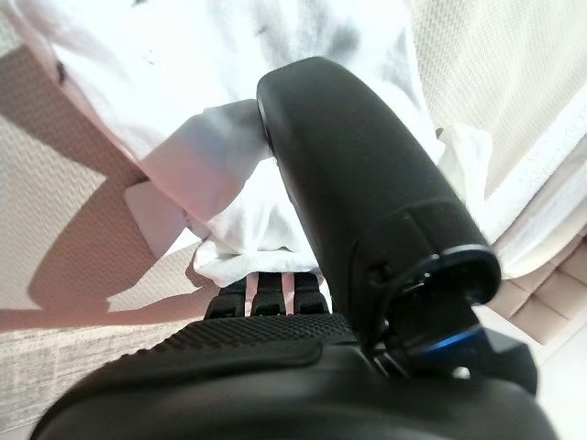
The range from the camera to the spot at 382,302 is 51mm.
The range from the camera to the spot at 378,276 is 50mm.
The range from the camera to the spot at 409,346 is 49mm.
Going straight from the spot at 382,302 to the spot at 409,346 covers 8mm.
